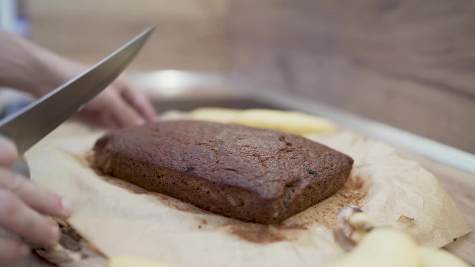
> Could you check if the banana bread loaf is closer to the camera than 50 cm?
yes
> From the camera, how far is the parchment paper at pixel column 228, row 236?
The distance between the camera and the parchment paper at pixel column 228, row 236 comes out to 33.3 cm.
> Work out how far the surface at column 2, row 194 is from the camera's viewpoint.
Seen from the camera, the surface at column 2, row 194 lies at a depth of 28.7 cm.
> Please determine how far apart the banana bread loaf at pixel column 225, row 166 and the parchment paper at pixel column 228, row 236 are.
The banana bread loaf at pixel column 225, row 166 and the parchment paper at pixel column 228, row 236 are 5.9 cm apart.
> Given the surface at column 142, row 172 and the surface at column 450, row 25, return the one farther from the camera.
Seen from the camera, of the surface at column 142, row 172 and the surface at column 450, row 25 the further one is the surface at column 450, row 25.
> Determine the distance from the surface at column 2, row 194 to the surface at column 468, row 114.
The distance separating the surface at column 2, row 194 and the surface at column 468, row 114 is roughly 43.5 cm.
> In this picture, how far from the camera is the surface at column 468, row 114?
The depth of the surface at column 468, row 114 is 47.8 cm.
